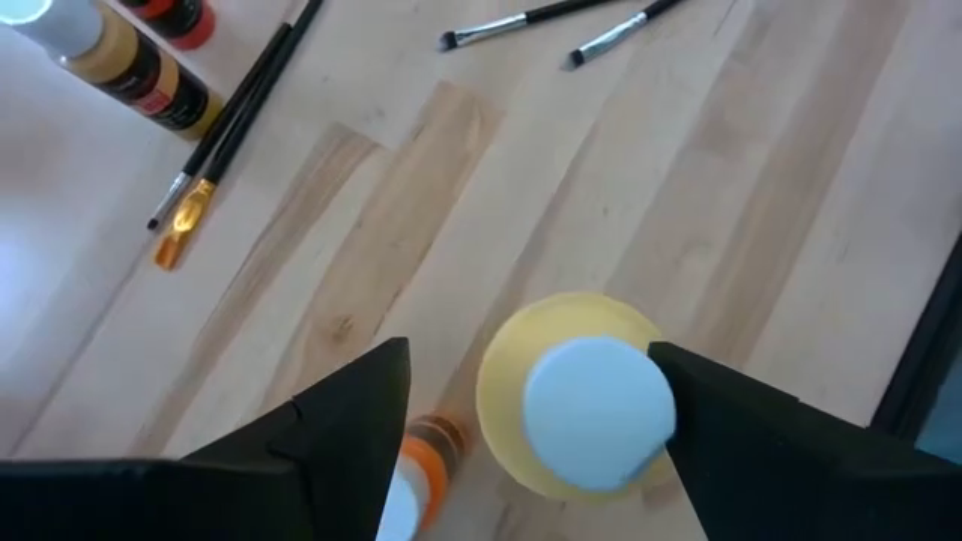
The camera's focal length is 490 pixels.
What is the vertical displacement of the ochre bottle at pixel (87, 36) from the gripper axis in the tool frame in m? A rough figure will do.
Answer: up: 0.08 meters
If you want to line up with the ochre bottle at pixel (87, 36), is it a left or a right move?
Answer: left
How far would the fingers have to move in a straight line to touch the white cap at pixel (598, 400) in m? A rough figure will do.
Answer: about 0.02 meters
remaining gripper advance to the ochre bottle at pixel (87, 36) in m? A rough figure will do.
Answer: about 0.13 meters
